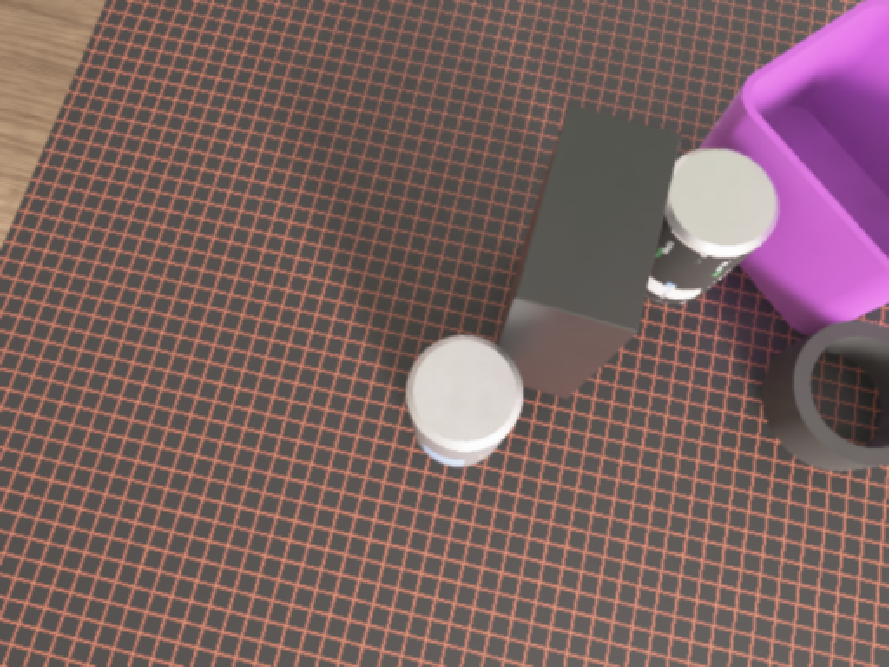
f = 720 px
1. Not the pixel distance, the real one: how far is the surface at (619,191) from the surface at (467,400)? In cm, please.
13.8
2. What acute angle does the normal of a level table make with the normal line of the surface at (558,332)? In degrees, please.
90
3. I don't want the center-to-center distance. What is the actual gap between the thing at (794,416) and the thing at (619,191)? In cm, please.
13.7
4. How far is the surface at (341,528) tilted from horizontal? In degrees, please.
0
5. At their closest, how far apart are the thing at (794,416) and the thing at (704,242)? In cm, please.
7.0
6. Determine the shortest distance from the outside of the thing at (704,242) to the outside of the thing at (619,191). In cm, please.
1.5
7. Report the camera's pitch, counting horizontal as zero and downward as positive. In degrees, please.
75
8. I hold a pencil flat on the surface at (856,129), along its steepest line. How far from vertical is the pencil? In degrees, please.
0
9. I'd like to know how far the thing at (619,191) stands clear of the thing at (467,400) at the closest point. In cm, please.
0.6
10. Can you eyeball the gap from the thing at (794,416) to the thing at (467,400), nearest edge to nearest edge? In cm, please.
19.0
